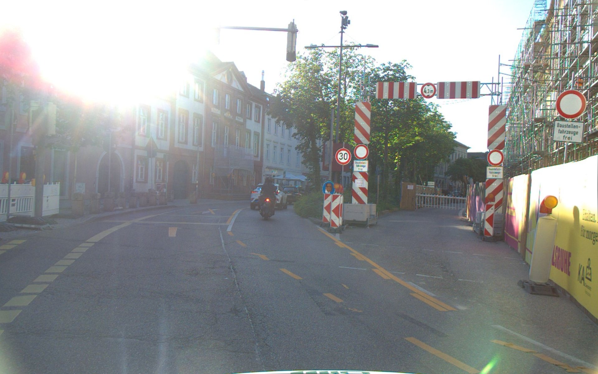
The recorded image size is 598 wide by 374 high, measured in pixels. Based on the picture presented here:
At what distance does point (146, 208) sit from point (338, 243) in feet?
45.9

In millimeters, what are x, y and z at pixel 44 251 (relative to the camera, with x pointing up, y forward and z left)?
(-1239, 9653, 4981)

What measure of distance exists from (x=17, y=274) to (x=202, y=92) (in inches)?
1589

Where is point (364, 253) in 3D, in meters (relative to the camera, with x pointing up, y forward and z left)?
(-1.44, 10.85, -1.32)

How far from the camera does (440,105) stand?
179 feet

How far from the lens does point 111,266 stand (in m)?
8.19

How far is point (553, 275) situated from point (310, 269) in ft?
14.4

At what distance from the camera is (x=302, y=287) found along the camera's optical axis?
7.08 m

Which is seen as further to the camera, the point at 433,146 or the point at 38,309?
the point at 433,146

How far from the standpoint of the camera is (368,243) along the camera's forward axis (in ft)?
42.4

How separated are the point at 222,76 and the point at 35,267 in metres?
43.2

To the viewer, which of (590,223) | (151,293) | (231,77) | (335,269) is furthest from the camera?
(231,77)

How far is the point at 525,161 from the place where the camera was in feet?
127

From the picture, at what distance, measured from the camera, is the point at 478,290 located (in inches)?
297

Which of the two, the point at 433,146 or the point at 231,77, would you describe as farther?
the point at 433,146

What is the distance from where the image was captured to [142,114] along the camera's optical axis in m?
38.3

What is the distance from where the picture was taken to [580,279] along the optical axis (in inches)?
290

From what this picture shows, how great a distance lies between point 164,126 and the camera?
40.9 metres

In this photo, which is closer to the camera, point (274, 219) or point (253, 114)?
point (274, 219)

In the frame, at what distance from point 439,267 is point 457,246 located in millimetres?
3880

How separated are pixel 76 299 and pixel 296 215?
54.8 feet

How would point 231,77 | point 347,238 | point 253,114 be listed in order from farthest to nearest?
point 253,114 > point 231,77 > point 347,238

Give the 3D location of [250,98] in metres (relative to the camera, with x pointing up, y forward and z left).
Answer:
(9.12, 56.18, 5.95)
